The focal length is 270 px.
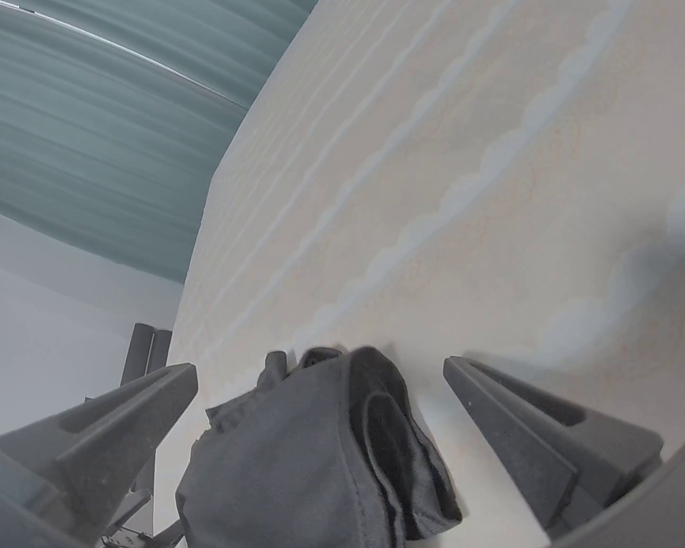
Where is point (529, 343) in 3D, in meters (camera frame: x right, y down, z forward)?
(0.066, 0.026, 0.088)

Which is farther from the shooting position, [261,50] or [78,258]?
[78,258]

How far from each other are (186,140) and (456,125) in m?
1.658

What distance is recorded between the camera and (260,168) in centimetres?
44.5

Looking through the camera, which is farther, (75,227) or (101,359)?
(101,359)

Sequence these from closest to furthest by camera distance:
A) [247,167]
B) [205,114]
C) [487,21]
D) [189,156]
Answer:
[487,21] → [247,167] → [205,114] → [189,156]

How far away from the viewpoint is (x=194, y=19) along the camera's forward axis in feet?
2.743

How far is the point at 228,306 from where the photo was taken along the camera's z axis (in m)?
0.351

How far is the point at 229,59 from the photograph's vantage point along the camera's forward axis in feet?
3.406

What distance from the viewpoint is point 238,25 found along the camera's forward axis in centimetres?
92.2

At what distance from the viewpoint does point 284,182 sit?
32.1 cm

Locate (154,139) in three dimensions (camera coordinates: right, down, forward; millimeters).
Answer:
(-1085, -750, 1242)

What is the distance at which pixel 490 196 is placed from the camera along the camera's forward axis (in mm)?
112

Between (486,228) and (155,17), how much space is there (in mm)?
1635

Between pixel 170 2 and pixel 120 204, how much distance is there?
4.347 feet

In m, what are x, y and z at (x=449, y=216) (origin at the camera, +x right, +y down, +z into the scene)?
(0.052, -0.027, 0.128)

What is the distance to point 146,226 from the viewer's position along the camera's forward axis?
1.676 m

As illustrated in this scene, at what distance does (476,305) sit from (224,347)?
0.298 m

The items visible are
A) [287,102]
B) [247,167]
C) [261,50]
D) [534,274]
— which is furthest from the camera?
[261,50]

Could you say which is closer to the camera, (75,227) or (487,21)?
(487,21)

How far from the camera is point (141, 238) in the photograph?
1.736 m

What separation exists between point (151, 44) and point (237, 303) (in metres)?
1.486

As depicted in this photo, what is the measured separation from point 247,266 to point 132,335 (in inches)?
81.14
